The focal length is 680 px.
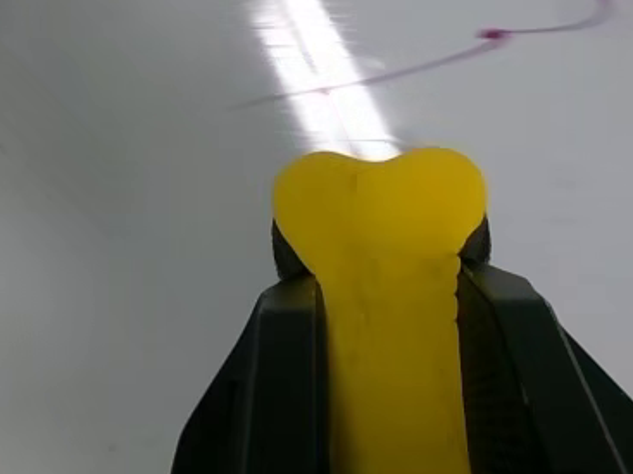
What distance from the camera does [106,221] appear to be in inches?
5.28

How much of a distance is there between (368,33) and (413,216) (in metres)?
0.056

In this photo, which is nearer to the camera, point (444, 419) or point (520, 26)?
point (444, 419)

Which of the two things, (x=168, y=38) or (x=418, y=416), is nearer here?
(x=418, y=416)

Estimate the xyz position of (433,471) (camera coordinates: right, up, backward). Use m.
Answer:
(0.014, -0.028, -0.080)

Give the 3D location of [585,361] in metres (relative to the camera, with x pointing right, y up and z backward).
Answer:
(0.030, -0.014, -0.074)

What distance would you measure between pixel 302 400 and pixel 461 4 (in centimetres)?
10.0

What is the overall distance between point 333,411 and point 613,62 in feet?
0.309

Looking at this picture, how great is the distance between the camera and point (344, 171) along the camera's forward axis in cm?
10.1

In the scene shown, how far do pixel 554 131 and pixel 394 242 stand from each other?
0.181 ft

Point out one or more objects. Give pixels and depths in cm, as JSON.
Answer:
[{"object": "drawings", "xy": [492, 35], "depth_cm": 13.6}]

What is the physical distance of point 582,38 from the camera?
13.5cm

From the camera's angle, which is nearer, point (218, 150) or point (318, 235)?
point (318, 235)

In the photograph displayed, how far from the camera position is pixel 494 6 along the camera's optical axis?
0.137 m

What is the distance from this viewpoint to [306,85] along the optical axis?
0.137 meters

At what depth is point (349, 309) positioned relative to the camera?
0.298 ft

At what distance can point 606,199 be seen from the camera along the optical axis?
0.129m

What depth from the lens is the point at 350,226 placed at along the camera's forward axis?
0.316ft
